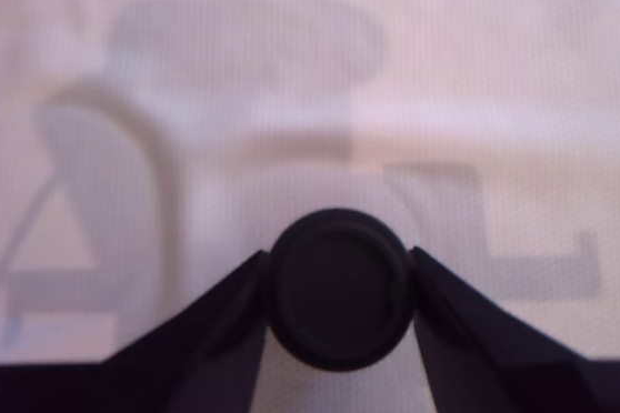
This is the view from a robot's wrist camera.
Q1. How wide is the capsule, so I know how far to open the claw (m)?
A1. For the capsule, the width is 0.032 m.

